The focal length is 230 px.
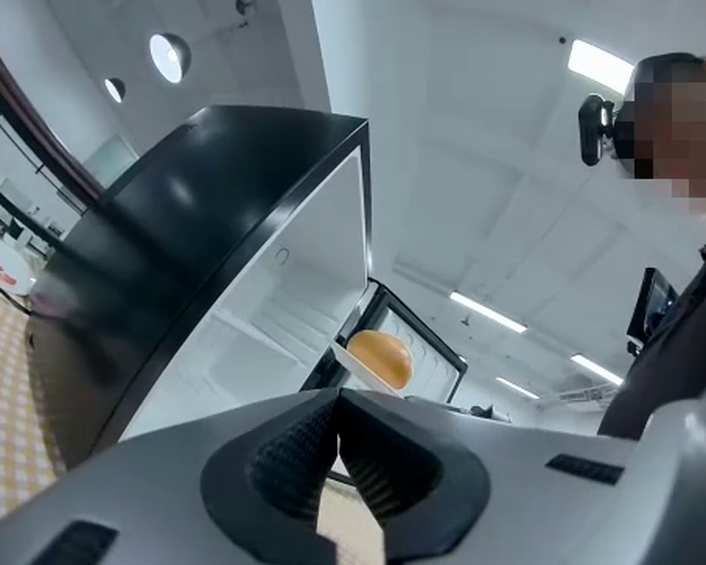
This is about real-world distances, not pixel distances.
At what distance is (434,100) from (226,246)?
2.816 metres

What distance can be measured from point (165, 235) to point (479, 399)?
7.608m

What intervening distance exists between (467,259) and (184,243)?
4.136 meters

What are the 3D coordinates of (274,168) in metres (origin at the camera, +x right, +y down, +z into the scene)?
(-0.077, -0.113, 0.211)

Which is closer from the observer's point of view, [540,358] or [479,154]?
[479,154]

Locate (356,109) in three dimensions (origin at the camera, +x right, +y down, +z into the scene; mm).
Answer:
(45, -1215, 1425)

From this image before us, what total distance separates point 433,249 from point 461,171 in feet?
5.164

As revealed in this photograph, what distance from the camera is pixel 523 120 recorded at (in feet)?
5.785

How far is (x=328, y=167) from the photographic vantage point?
225mm

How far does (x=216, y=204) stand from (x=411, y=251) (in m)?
4.309

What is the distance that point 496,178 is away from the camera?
8.004ft

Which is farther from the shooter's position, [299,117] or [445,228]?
[445,228]

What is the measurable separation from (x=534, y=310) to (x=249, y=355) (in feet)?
16.063

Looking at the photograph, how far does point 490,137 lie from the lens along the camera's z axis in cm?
209.5

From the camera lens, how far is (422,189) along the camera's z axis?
10.207ft

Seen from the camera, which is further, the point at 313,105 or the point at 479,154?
the point at 479,154

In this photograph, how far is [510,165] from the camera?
2226 millimetres

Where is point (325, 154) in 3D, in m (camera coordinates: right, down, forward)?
(-0.026, -0.128, 0.216)

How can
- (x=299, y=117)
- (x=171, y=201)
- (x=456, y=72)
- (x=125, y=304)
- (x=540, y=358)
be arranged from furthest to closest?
(x=540, y=358), (x=456, y=72), (x=299, y=117), (x=171, y=201), (x=125, y=304)

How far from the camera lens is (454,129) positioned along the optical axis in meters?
2.222

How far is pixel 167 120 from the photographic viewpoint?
2.776 meters

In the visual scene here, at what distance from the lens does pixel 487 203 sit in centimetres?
277.6

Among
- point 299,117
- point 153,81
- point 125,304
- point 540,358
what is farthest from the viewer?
point 540,358
